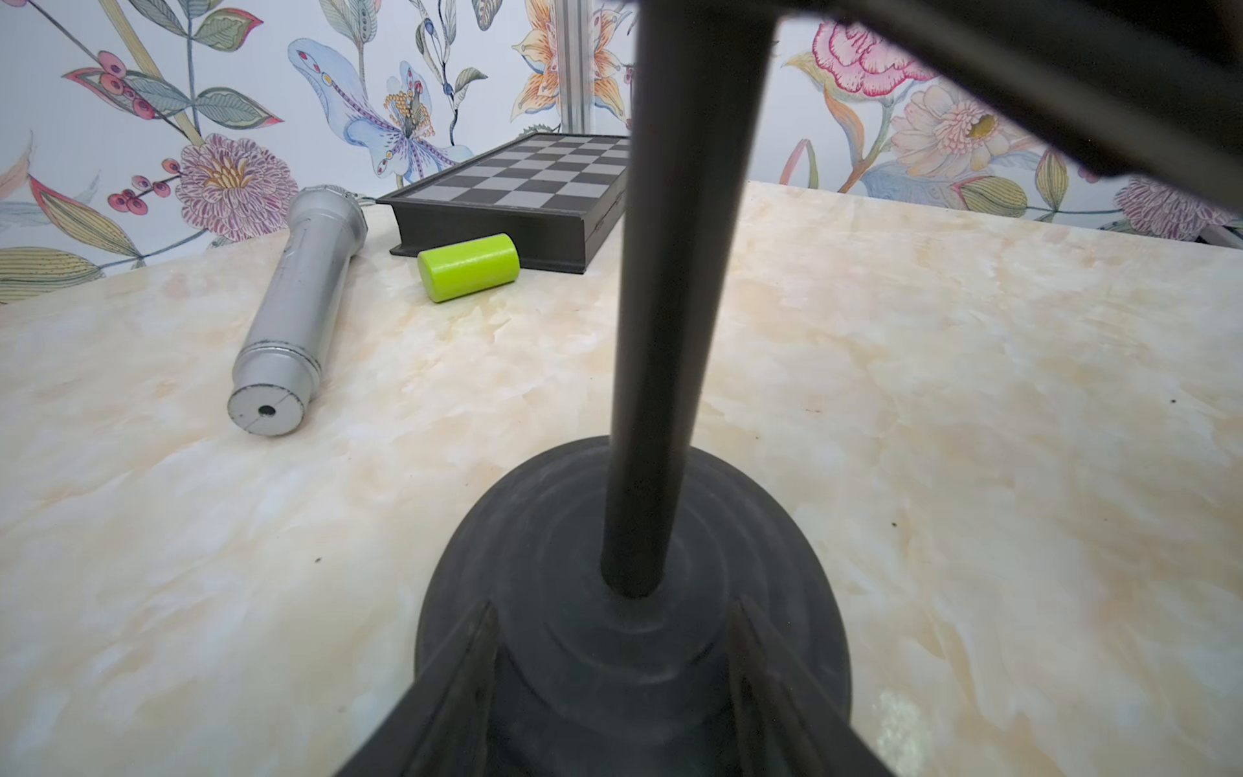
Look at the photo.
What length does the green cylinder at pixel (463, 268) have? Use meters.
I'd put the green cylinder at pixel (463, 268) at 0.059 meters.

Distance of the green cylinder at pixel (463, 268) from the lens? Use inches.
Somewhere near 10.5 inches.

